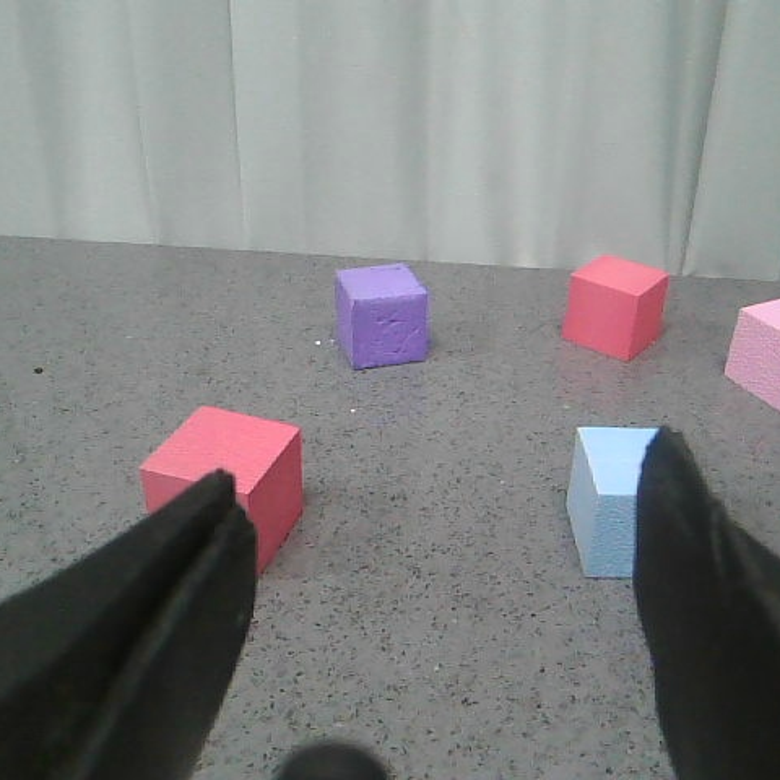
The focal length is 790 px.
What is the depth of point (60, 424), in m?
0.534
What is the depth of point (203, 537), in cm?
9.3
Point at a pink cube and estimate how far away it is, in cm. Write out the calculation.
Pixel: (254, 447)
Edges: (167, 438), (301, 511)
Size in the image = sqrt((301 - 167)^2 + (511 - 438)^2) = 153 px
Physical size ≈ 8.6 cm
Depth = focal length * physical size / size in the image = 790 * 8.6 / 153 = 44.4 cm
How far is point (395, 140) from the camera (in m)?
0.757
